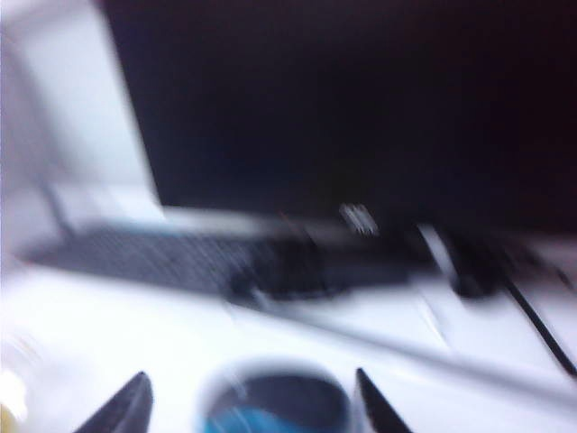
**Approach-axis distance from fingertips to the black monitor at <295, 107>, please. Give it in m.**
In the pointing direction, the distance still to close between the jaws and the black monitor at <295, 107> is 0.254 m.

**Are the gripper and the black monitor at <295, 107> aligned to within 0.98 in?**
Yep.

